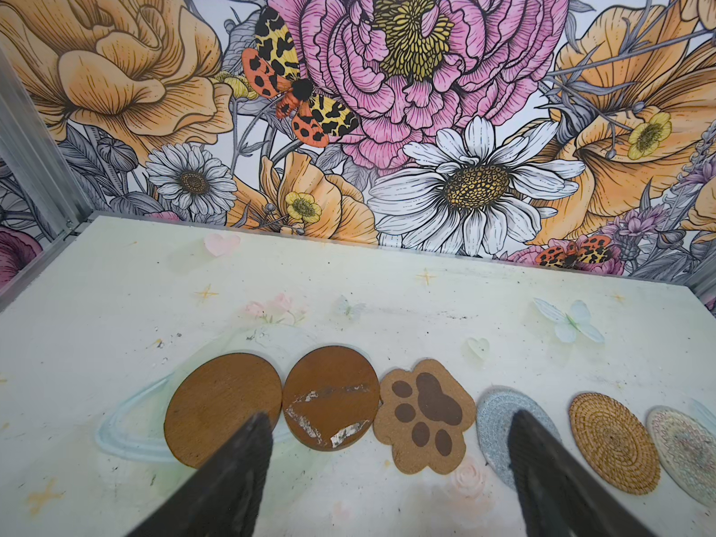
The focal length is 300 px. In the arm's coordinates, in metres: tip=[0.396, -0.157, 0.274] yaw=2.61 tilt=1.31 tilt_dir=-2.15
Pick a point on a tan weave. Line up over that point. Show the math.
Tan weave: at (615, 442)
Spot straight below the gripper: below the picture
Error right in the picture ≈ 0.335 m
Error up in the picture ≈ 0.097 m
Picture right, in the arm's axes = (cos(yaw), sin(yaw)) = (cos(2.61), sin(2.61)) = (-0.862, 0.507)
Picture up, in the arm's axes = (-sin(yaw), cos(yaw)) = (-0.507, -0.862)
Move = error right * picture right + error up * picture up = 0.335 * (-0.862, 0.507) + 0.097 * (-0.507, -0.862) = (-0.338, 0.086) m
New position = tip + move = (0.396, -0.157) + (-0.338, 0.086) = (0.058, -0.071) m
Length of the move = sqrt((-0.338)^2 + 0.086^2) = 0.349 m
Lined up already (within 0.02 m)? 0.349 >= 0.02, so no
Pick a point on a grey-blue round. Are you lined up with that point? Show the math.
Grey-blue round: at (496, 416)
Spot straight below the gripper: below the picture
Error right in the picture ≈ 0.181 m
Error up in the picture ≈ 0.115 m
Picture right, in the arm's axes = (cos(yaw), sin(yaw)) = (cos(2.61), sin(2.61)) = (-0.862, 0.507)
Picture up, in the arm's axes = (-sin(yaw), cos(yaw)) = (-0.507, -0.862)
Move = error right * picture right + error up * picture up = 0.181 * (-0.862, 0.507) + 0.115 * (-0.507, -0.862) = (-0.214, -0.007) m
New position = tip + move = (0.396, -0.157) + (-0.214, -0.007) = (0.182, -0.164) m
Length of the move = sqrt((-0.214)^2 + (-0.007)^2) = 0.214 m
Lined up (within 0.02 m)? 0.214 >= 0.02, so no
